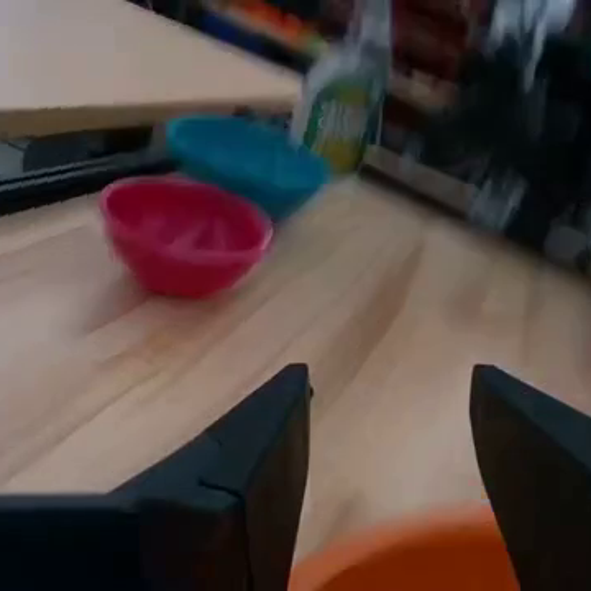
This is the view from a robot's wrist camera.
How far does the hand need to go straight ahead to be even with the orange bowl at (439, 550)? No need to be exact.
3 centimetres

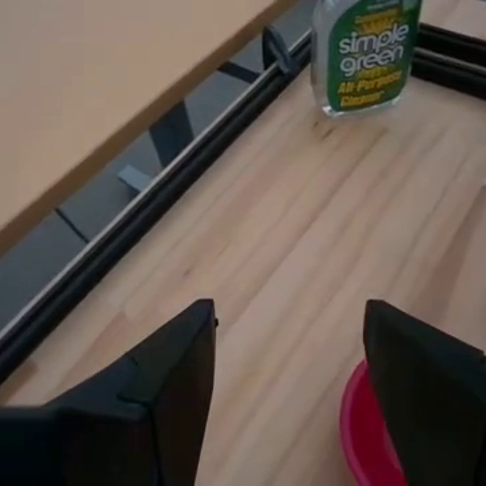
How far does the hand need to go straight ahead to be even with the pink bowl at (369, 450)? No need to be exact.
12 centimetres

